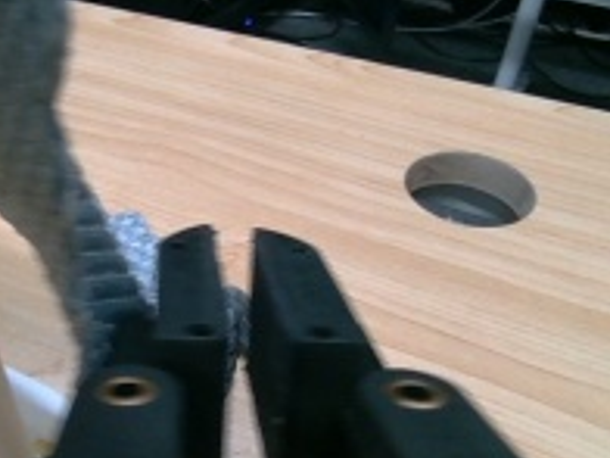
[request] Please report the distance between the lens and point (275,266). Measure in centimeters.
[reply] 9.6 centimeters
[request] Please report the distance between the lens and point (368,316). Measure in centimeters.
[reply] 23.0 centimeters
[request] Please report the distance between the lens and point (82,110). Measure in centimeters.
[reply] 31.5 centimeters
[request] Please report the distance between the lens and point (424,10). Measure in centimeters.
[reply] 186.0 centimeters
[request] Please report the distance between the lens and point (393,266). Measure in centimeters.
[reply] 24.9 centimeters
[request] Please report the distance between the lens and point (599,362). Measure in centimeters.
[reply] 22.3 centimeters
